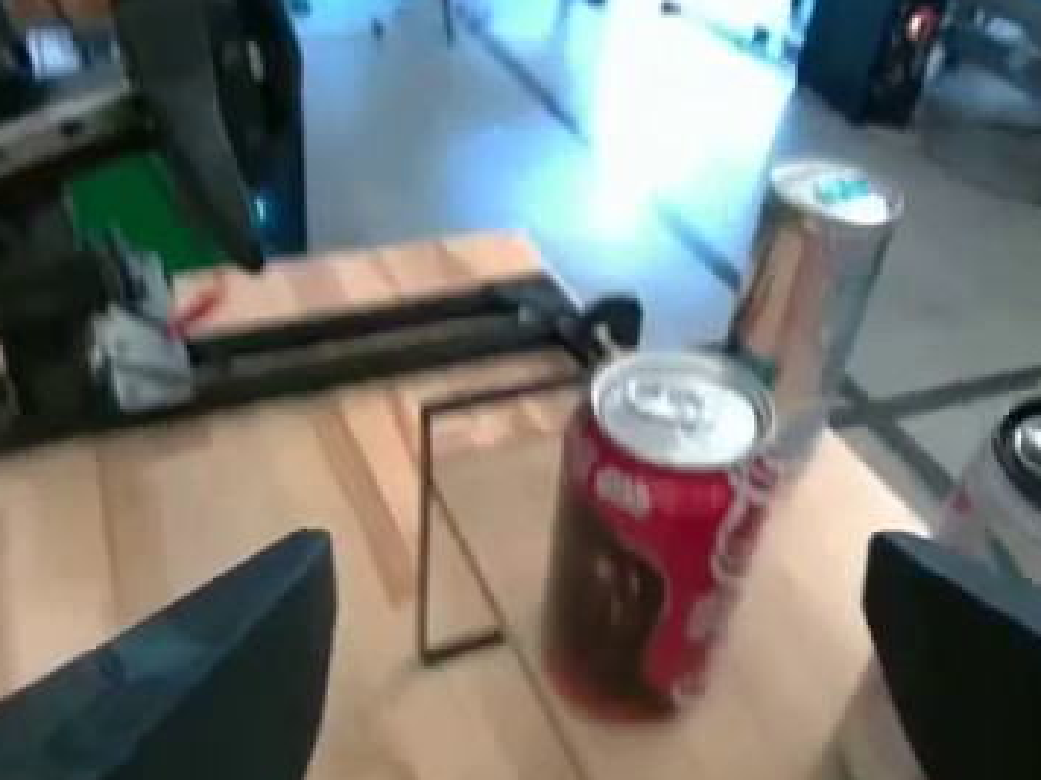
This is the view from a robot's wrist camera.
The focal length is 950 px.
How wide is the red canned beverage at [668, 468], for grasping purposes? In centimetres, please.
5.8 cm
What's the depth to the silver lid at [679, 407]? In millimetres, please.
276 mm
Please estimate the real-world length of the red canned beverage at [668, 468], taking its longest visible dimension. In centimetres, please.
12.3 cm
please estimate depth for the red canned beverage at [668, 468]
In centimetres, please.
25.9 cm
